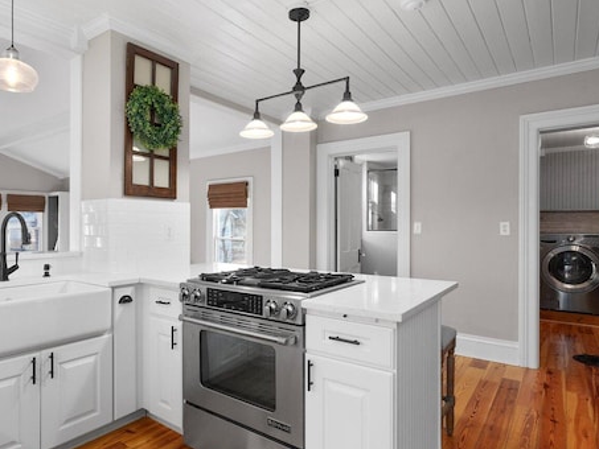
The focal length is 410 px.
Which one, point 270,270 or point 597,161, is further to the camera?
point 597,161

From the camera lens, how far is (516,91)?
362 cm

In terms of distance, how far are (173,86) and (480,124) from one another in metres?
2.61

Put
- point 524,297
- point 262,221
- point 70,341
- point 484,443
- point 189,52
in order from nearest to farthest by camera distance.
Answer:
point 70,341 < point 484,443 < point 189,52 < point 524,297 < point 262,221

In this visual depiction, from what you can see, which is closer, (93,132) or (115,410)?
(115,410)

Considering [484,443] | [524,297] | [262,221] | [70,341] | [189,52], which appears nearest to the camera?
[70,341]

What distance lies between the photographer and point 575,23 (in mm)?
2739

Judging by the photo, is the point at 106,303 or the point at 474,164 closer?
the point at 106,303

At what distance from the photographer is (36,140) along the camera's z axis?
4146 millimetres

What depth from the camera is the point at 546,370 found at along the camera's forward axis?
11.6 ft

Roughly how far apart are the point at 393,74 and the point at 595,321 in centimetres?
390

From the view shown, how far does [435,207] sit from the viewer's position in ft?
13.0

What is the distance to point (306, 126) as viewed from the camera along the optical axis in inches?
94.2

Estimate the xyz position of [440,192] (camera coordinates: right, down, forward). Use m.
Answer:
(1.27, -0.30, 3.94)

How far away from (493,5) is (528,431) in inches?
95.2

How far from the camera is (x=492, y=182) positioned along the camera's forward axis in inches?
146

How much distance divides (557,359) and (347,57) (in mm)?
3104

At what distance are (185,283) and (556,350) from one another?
12.0 feet

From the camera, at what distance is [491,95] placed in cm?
372

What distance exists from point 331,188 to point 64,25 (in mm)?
2936

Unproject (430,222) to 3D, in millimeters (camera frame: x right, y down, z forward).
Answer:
(1190, -22, 3988)

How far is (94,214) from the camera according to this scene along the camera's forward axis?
2.53 metres

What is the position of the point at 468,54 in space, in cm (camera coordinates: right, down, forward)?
(122, -124, 316)
